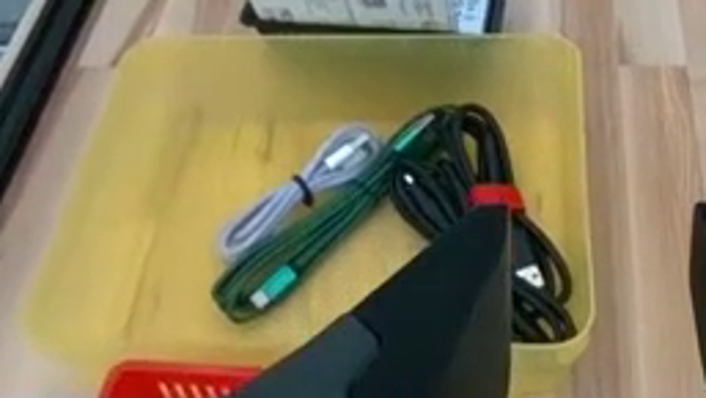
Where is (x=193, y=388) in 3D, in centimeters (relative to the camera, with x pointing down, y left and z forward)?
(8.0, 6.5, 41.5)

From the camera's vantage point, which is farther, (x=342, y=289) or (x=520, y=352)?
(x=342, y=289)

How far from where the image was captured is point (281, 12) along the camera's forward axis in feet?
1.71

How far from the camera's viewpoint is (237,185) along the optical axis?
540 mm

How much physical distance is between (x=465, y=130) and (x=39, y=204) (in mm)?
247

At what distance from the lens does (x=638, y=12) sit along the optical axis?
1.895ft

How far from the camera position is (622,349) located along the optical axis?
0.44 m

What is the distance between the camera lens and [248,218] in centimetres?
50.7

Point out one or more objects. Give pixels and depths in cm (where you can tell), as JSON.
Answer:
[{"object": "green pen-like stick", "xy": [298, 248], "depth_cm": 49.3}, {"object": "red band", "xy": [498, 196]}]

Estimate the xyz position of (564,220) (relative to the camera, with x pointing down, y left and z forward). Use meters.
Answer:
(0.013, -0.117, 0.488)

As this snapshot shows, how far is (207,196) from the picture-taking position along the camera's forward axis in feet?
1.77

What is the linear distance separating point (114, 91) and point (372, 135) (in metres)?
0.14

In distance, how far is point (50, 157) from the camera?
0.57m

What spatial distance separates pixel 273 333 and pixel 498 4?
23.8 cm

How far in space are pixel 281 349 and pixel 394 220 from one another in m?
0.09

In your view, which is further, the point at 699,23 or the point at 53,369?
the point at 699,23

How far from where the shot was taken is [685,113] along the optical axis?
20.48 inches

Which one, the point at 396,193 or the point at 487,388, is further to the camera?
the point at 396,193
